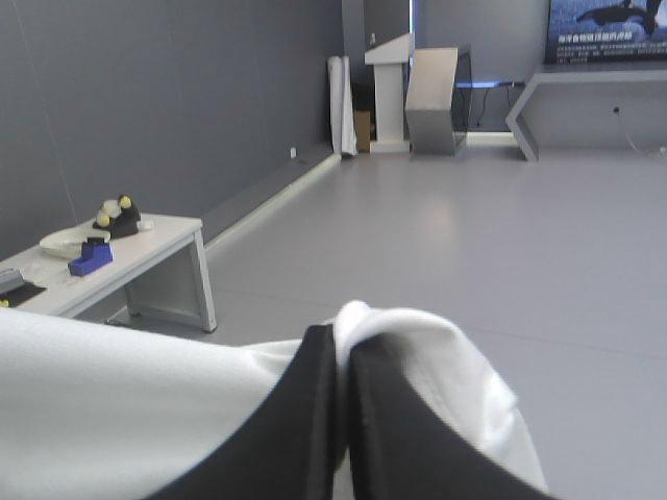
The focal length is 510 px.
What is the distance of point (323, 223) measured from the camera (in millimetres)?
3744

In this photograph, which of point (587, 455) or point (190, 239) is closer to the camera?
point (587, 455)

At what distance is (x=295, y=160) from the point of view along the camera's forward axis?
16.084ft

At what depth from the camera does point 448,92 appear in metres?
4.899

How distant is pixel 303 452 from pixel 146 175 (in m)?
3.162

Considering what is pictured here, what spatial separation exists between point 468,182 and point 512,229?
104.3 centimetres

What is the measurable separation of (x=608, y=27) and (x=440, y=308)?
11.091ft

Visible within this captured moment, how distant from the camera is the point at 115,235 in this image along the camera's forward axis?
7.142 ft

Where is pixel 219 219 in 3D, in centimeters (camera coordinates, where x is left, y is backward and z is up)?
(82.0, -373.2, 4.7)

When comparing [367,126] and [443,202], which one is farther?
[367,126]

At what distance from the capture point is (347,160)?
5.339 metres

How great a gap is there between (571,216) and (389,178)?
161.7 centimetres

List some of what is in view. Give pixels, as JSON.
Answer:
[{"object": "T-shirt", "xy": [126, 407]}]

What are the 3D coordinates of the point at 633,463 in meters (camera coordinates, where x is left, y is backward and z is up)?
(-0.965, -1.664, -0.762)

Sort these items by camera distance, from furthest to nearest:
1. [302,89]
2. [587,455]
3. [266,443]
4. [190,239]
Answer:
[302,89], [190,239], [587,455], [266,443]

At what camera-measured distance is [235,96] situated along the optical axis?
3.784 meters

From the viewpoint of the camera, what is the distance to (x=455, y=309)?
2.567m

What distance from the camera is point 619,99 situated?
4699 mm
